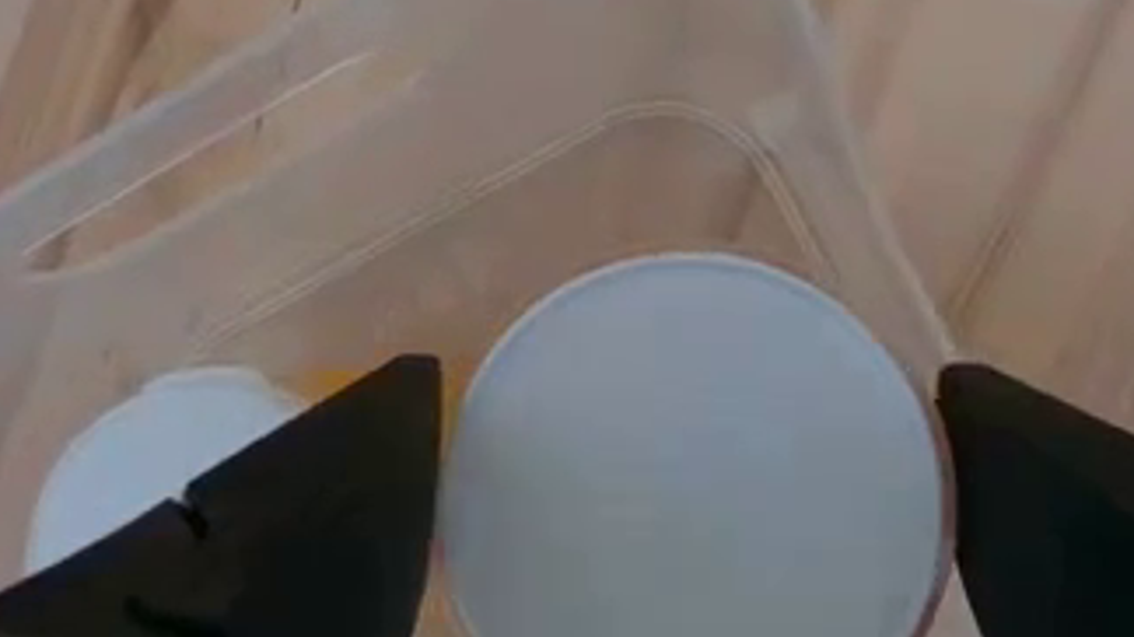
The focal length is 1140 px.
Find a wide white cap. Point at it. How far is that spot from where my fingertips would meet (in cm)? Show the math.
Where the fingertips would meet: at (713, 428), depth: about 11.0 cm
Wide white cap: at (694, 505), depth: about 10.0 cm
Ahead = object depth - fingertip depth = 10.0 - 11.0 = -1.0 cm
Right of the fingertips: about -0.2 cm
Down from the fingertips: about 0.5 cm
Distance = sqrt(ahead^2 + right^2 + down^2) = sqrt((-1.0)^2 + (-0.2)^2 + 0.5^2) = 1.1 cm
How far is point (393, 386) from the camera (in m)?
0.098
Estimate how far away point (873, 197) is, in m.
0.179
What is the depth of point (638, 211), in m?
0.185
